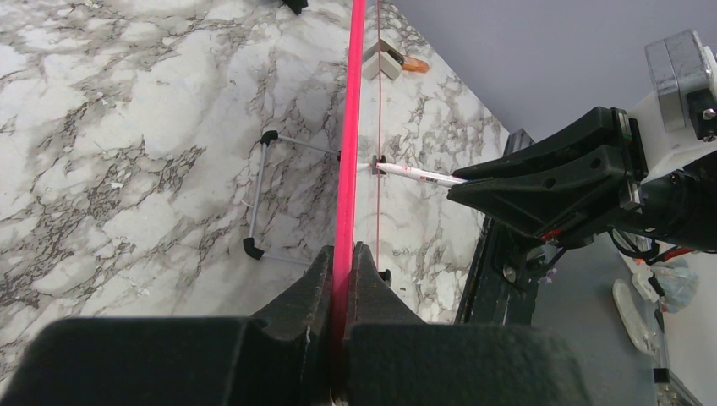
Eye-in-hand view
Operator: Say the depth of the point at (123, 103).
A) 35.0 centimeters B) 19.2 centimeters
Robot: A)
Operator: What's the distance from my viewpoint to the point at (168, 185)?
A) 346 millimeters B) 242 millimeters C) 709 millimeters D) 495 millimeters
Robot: A)
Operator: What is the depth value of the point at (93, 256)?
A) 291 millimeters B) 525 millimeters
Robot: A)
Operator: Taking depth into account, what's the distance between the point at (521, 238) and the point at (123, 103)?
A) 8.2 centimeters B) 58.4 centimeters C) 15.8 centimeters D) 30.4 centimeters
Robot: B)
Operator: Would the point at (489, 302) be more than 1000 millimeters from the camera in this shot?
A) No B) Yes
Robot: A)
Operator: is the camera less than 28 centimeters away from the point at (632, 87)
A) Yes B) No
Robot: B)
